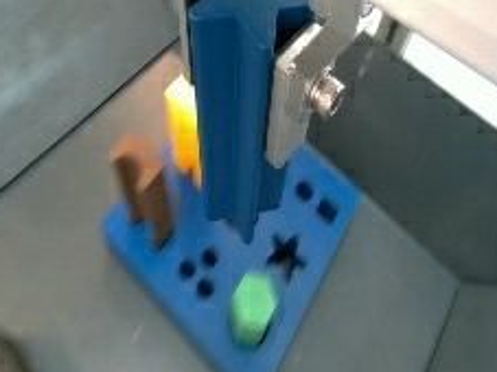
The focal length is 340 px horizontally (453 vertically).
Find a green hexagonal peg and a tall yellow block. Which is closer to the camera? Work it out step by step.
Green hexagonal peg: pixel (255, 300), depth ≈ 31.8 cm
Tall yellow block: pixel (180, 103), depth ≈ 35.1 cm
Depths: 31.8 < 35.1
Closer to the camera: green hexagonal peg
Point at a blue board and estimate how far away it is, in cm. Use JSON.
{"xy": [195, 276], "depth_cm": 37.8}
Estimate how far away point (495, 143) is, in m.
0.344
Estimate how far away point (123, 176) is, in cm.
34.0
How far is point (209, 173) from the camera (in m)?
0.154
